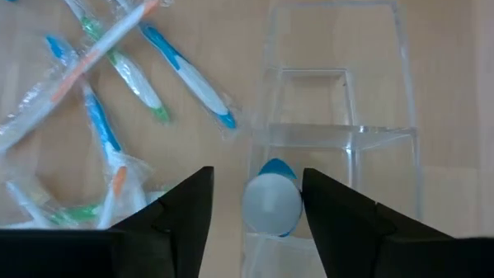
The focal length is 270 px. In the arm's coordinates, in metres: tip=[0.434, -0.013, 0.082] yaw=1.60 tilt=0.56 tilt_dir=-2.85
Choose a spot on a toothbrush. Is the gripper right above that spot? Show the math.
Toothbrush: at (198, 84)
Going straight down, the gripper lands at: (257, 178)
Error right in the image: about -0.050 m
Error up in the image: about 0.072 m
Image right, in the arm's axes = (cos(yaw), sin(yaw)) = (cos(1.60), sin(1.60)) = (-0.029, 1.000)
Image up, in the arm's axes = (-sin(yaw), cos(yaw)) = (-1.000, -0.029)
Move = error right * image right + error up * image up = -0.050 * (-0.029, 1.000) + 0.072 * (-1.000, -0.029) = (-0.071, -0.052) m
New position = tip + move = (0.434, -0.013) + (-0.071, -0.052) = (0.363, -0.065) m
Distance to move = sqrt((-0.071)^2 + (-0.052)^2) = 0.088 m
Lined up (within 0.02 m)? 0.088 >= 0.02, so no
